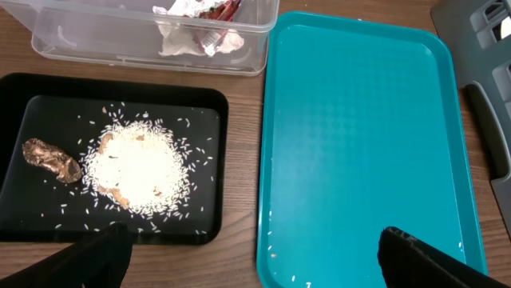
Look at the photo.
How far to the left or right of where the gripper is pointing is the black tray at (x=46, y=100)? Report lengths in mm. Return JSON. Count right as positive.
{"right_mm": -271}
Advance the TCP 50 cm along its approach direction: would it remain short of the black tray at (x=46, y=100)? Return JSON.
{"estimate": false}
